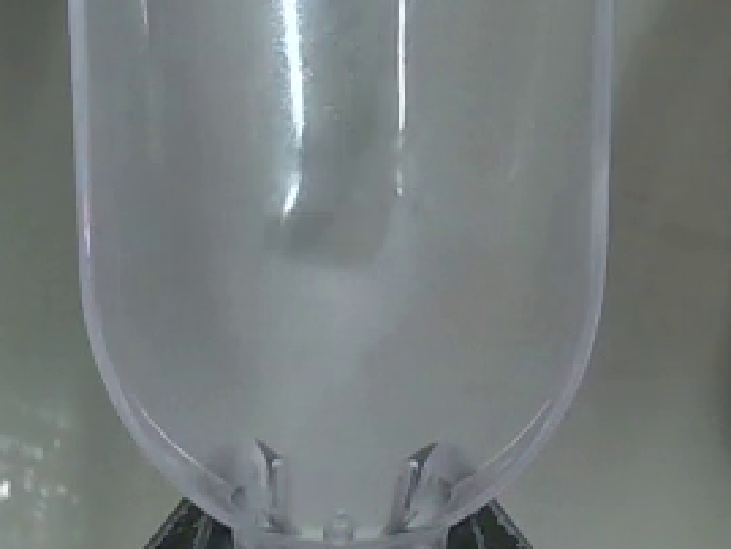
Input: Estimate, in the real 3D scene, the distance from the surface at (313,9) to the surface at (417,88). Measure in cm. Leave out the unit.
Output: 2.1
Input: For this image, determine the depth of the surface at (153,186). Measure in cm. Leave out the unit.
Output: 16.4
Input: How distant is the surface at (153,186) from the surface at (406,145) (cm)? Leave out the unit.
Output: 4.1
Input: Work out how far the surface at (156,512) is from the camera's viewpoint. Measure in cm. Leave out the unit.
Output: 18.0
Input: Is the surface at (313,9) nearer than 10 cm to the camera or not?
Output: No.
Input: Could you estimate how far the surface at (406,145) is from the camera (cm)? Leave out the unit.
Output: 17.4
